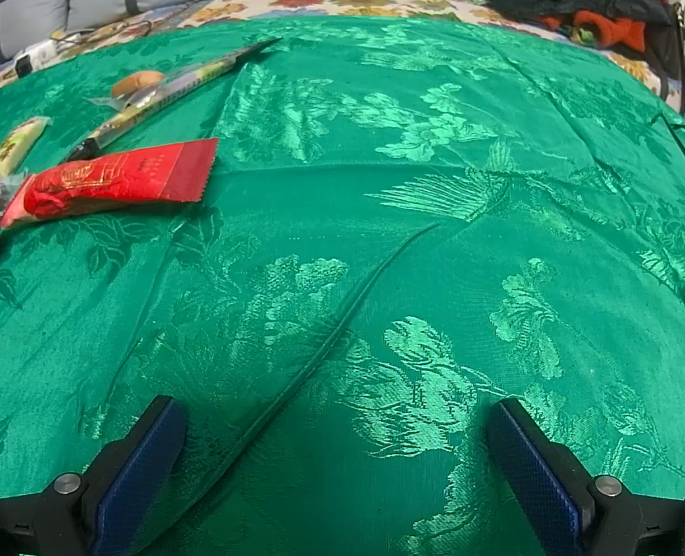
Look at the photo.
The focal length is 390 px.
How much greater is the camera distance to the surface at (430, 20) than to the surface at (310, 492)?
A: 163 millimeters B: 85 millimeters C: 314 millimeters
C
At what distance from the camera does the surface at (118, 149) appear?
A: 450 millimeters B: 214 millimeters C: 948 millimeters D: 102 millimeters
B
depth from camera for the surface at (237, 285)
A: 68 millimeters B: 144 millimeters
B
